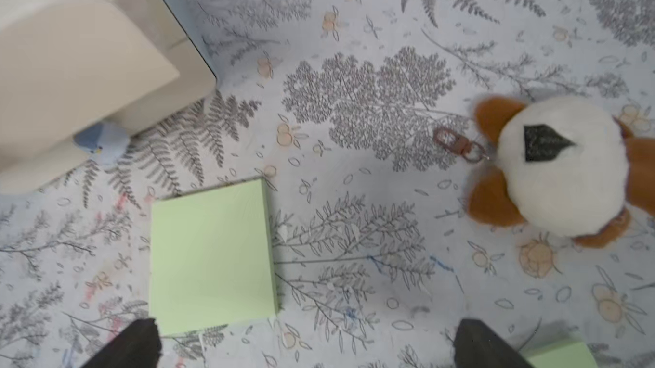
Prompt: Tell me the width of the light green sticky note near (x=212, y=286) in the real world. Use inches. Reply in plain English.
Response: I'd estimate 3.1 inches.

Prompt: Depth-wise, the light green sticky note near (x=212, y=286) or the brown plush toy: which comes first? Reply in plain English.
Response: It's the brown plush toy.

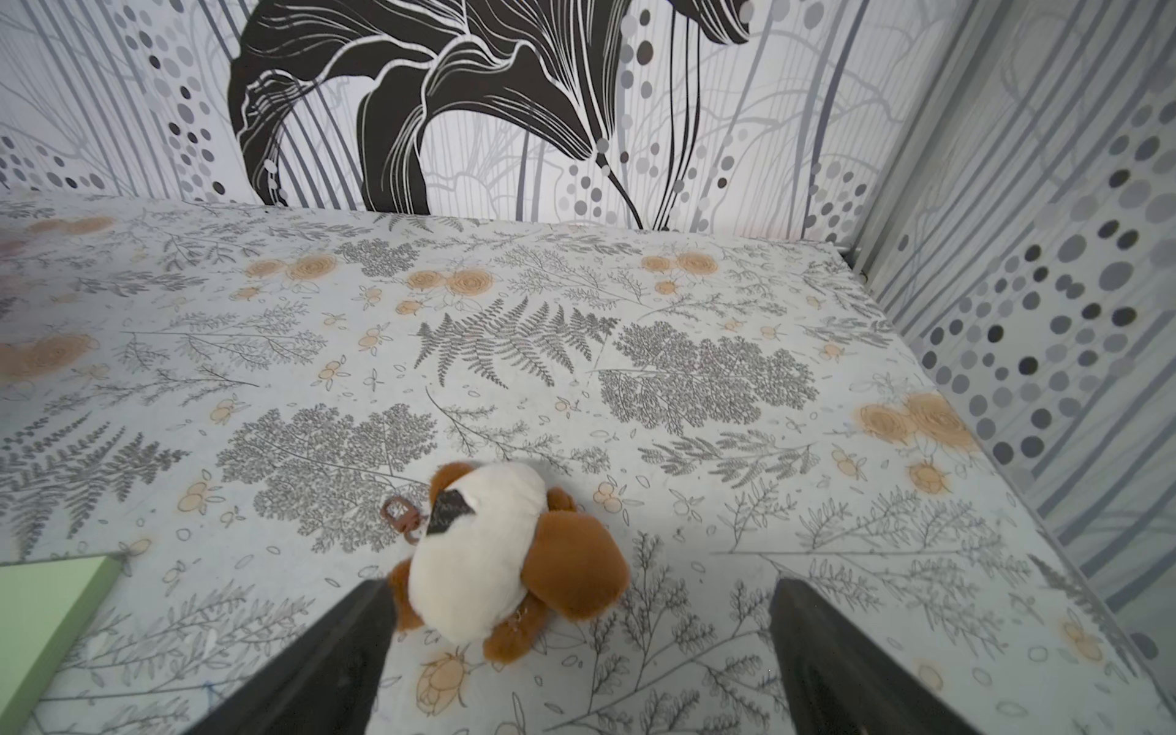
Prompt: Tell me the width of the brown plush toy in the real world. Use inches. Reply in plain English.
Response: I'd estimate 3.1 inches.

